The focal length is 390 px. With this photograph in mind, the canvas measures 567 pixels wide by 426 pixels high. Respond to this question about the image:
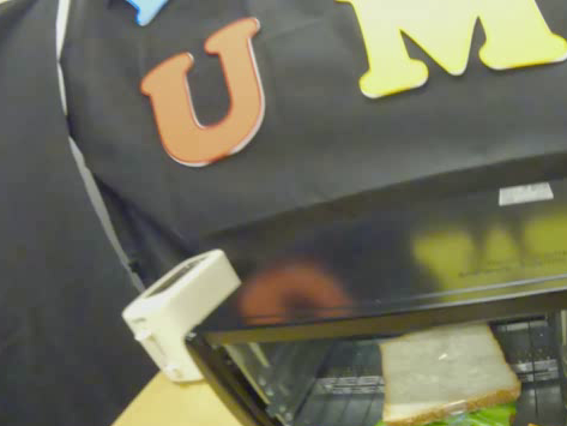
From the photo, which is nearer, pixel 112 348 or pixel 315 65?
pixel 315 65

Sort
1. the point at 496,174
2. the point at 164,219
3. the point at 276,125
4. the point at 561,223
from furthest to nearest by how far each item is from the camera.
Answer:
the point at 164,219 > the point at 276,125 > the point at 496,174 > the point at 561,223

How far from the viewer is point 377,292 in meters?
0.243

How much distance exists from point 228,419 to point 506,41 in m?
0.781

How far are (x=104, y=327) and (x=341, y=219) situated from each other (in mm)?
640

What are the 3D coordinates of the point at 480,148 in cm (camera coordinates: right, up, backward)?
(30.3, 13.0, -55.6)

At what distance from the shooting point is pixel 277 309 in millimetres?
284

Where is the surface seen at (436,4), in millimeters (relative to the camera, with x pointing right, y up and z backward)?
(207, 411, -525)

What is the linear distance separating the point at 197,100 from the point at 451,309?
677mm

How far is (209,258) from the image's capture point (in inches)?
26.28

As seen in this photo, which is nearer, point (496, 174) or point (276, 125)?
point (496, 174)

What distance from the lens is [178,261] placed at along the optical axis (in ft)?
2.981

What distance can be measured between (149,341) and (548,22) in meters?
0.855

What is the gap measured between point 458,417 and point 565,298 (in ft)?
0.506

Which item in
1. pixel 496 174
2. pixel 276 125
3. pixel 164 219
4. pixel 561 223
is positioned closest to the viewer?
pixel 561 223

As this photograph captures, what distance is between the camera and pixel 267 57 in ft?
2.145

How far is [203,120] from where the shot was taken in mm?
732

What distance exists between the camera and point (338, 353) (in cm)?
44.1

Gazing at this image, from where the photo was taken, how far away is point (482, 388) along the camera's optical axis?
239mm

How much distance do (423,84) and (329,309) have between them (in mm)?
484

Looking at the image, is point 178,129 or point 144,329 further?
point 178,129

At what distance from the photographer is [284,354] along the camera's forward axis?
373mm

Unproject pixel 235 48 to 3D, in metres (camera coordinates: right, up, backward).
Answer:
(-0.116, 0.351, -0.672)
